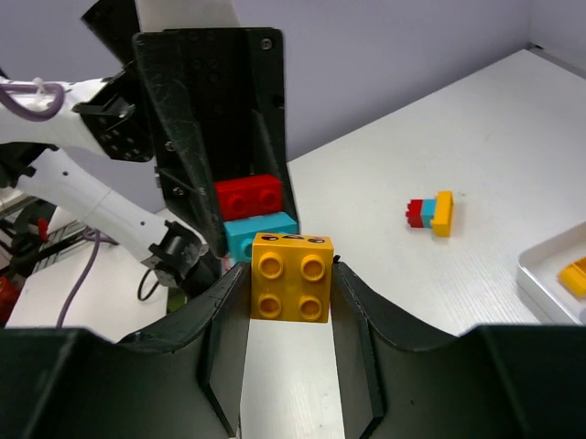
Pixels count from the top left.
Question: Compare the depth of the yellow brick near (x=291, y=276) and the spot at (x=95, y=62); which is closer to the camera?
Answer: the yellow brick near (x=291, y=276)

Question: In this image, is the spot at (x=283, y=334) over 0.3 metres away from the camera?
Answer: yes

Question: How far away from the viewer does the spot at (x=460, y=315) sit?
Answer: approx. 0.445 metres

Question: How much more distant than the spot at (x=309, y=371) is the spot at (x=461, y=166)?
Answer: approx. 0.118 metres

